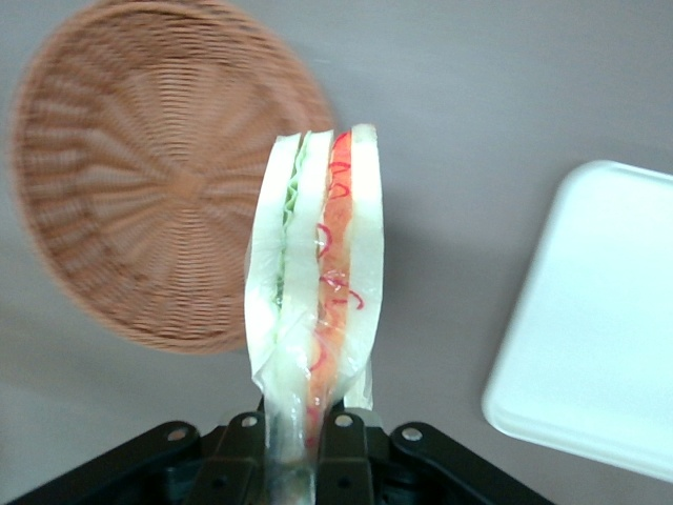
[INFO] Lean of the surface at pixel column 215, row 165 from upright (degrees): 85
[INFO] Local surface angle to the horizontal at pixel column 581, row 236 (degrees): 0
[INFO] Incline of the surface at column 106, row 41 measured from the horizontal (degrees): 60
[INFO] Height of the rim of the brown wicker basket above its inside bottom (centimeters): 4.8
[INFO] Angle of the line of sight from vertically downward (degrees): 15
